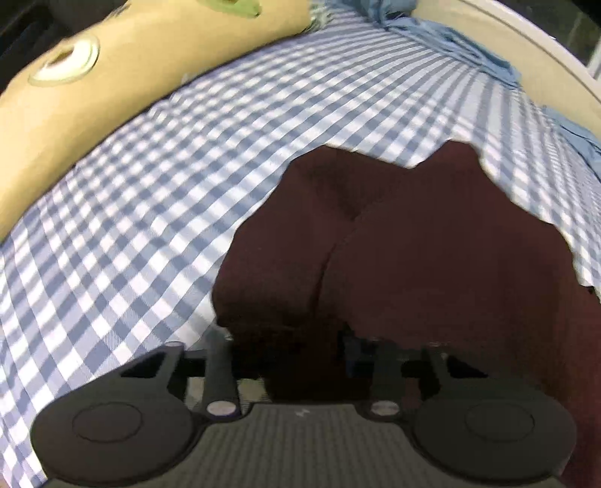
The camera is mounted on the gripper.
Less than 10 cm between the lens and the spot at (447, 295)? no
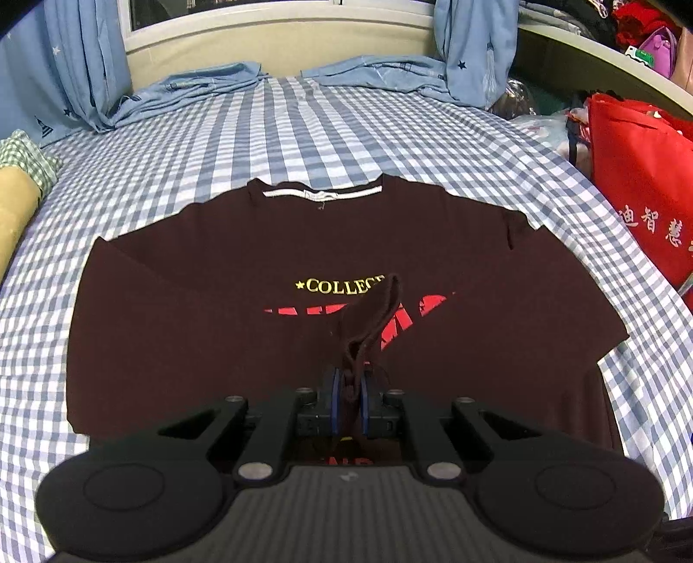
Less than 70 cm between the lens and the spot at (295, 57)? no
